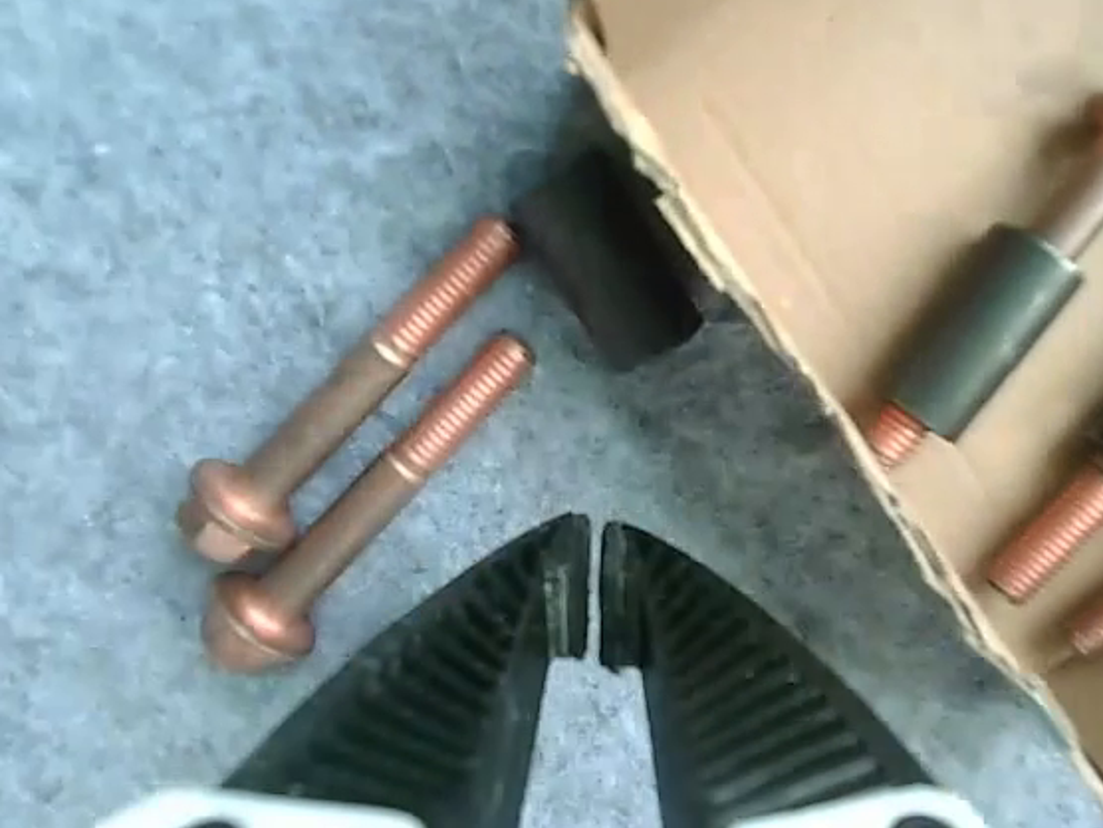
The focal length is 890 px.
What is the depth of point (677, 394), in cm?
16.1
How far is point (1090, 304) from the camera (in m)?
0.158
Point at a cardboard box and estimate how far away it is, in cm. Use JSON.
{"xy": [844, 78], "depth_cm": 14.8}
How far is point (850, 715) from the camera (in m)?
0.089
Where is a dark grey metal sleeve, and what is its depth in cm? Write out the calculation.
Pixel: (1016, 282)
Opposite edges: (915, 416), (1045, 243)
Size in the image = sqrt((1045 - 915)**2 + (416 - 243)**2) = 216 px
Actual size ~ 3.4 cm
Distance = focal length * actual size / size in the image = 890 * 3.4 / 216 = 14.0 cm
